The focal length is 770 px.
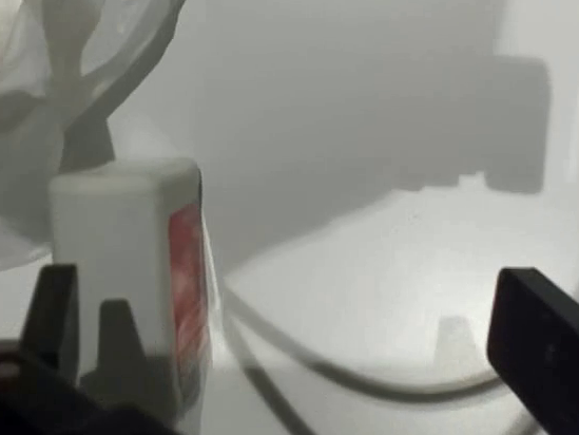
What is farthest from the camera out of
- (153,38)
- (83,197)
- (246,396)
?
(246,396)

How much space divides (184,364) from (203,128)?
0.262 ft

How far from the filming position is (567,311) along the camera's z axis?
148 mm

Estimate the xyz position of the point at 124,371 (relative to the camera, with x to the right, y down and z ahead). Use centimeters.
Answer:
(-4.4, 4.1, 20.2)

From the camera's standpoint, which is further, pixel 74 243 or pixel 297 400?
pixel 297 400

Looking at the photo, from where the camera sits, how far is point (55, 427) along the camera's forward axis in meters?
0.09

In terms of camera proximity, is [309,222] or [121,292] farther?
[309,222]

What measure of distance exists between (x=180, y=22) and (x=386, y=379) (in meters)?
0.13

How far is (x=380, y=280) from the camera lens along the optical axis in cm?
25.6

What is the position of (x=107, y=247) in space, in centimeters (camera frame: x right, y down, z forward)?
(-4.8, 0.8, 20.0)

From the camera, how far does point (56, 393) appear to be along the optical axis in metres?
0.11

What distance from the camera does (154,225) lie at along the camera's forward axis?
0.655ft

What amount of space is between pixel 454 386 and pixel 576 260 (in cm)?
5.3

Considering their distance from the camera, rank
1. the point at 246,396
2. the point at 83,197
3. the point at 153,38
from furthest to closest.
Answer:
the point at 246,396 → the point at 153,38 → the point at 83,197

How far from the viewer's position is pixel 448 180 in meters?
0.25

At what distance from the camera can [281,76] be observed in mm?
248

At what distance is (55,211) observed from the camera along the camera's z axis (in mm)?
200

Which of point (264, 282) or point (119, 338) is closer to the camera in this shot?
point (119, 338)

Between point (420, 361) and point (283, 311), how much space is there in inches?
1.78

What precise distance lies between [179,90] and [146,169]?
0.05m

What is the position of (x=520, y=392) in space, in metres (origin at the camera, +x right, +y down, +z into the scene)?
(0.043, 0.033, 0.161)

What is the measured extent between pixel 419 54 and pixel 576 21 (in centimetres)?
4.3

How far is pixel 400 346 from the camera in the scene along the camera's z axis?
0.26 metres
